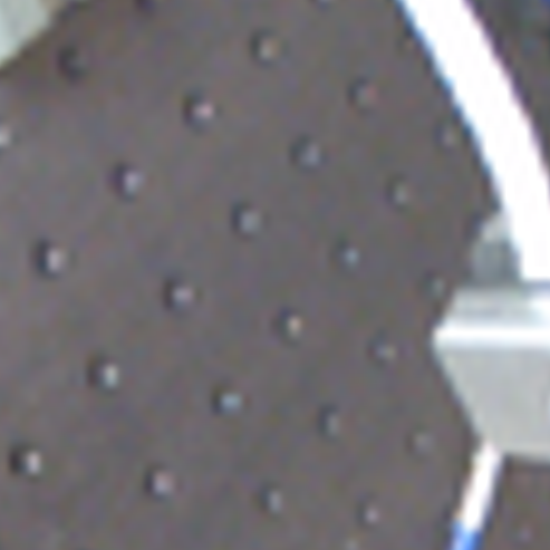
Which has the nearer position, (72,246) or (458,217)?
(72,246)

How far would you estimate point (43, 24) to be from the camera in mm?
201

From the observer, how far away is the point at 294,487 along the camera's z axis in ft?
0.891

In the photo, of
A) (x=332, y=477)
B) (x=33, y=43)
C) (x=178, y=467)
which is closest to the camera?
(x=33, y=43)

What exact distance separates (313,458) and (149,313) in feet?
0.192

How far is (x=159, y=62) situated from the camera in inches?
9.80

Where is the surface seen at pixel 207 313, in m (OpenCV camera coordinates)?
(-0.017, 0.007, 0.256)

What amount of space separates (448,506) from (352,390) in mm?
48

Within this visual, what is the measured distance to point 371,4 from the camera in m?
0.290

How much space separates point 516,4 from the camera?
32.8cm

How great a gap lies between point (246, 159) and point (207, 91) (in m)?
0.017

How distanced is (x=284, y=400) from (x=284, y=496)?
0.063 ft

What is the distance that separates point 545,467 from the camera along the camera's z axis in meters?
0.334

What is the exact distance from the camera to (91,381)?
0.784 ft

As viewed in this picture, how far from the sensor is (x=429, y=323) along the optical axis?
302 mm

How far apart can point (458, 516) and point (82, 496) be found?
12.7 cm

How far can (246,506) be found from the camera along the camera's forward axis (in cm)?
26.2

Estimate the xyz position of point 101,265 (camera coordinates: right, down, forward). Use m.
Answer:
(-0.041, -0.002, 0.239)

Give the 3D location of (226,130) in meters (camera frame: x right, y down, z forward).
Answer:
(-0.012, -0.028, 0.260)

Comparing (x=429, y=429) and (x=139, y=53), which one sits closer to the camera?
(x=139, y=53)

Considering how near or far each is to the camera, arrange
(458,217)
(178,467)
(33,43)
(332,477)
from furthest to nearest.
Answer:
(458,217)
(332,477)
(178,467)
(33,43)

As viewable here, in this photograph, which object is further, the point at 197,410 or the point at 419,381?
the point at 419,381

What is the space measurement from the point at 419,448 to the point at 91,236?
0.379ft
